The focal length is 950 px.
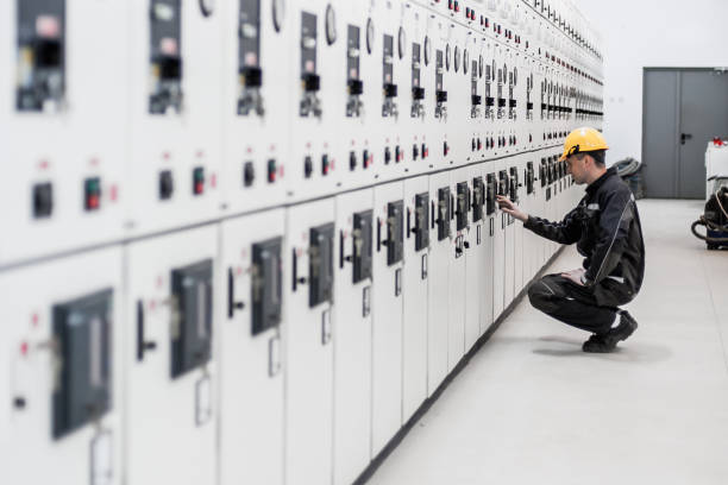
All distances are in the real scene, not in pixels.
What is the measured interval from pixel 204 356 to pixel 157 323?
231 millimetres

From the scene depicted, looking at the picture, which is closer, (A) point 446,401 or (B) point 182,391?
(B) point 182,391

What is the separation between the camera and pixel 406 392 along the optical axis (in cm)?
471

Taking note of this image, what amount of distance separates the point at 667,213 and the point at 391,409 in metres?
12.6

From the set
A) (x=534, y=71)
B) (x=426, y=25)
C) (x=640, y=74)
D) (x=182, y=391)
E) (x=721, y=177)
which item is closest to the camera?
(x=182, y=391)

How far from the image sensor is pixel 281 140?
118 inches

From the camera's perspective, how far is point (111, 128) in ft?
6.68

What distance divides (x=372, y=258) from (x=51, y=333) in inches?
89.8

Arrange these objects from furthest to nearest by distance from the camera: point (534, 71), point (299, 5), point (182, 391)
point (534, 71), point (299, 5), point (182, 391)

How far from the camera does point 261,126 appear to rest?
284cm

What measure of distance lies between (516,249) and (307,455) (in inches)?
196

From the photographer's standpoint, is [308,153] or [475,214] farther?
[475,214]

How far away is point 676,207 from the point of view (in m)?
16.9

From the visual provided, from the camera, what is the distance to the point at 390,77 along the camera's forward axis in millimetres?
4203

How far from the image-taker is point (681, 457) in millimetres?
4590

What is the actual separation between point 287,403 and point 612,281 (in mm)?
3878

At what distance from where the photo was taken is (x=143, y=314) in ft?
7.31

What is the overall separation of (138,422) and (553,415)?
343cm

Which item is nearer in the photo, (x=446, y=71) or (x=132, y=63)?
(x=132, y=63)

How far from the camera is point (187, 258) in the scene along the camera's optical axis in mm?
2436

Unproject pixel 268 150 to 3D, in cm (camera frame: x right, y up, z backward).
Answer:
(-29, 28, -292)

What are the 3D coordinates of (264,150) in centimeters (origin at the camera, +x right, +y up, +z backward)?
(-30, 28, -289)

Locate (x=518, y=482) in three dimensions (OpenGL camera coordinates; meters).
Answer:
(0.69, -1.07, -4.26)
